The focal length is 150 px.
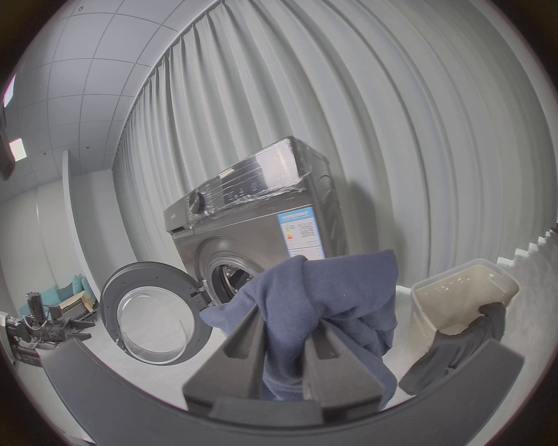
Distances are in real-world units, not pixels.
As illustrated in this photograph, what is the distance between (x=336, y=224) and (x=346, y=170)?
0.46 metres

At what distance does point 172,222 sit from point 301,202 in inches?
19.04

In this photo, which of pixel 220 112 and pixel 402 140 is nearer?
pixel 402 140

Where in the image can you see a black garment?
(459, 348)

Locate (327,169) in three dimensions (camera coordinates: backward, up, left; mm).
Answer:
(-486, 181, -164)

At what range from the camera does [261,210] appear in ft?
0.98

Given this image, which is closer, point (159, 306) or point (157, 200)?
point (159, 306)

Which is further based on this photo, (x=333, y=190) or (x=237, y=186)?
(x=333, y=190)

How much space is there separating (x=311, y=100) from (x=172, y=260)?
222.1 cm

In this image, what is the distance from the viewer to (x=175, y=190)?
1.20 metres

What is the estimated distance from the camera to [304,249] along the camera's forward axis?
0.28m

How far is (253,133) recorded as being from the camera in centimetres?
84.4

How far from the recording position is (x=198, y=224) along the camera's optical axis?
409 mm

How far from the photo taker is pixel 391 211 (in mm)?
681

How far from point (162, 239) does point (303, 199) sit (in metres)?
2.13

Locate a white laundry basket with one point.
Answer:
[465, 296]

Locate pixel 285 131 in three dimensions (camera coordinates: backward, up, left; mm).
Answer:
(-752, 499, -33)

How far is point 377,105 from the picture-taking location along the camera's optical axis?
541mm

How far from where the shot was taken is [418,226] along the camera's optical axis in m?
0.59
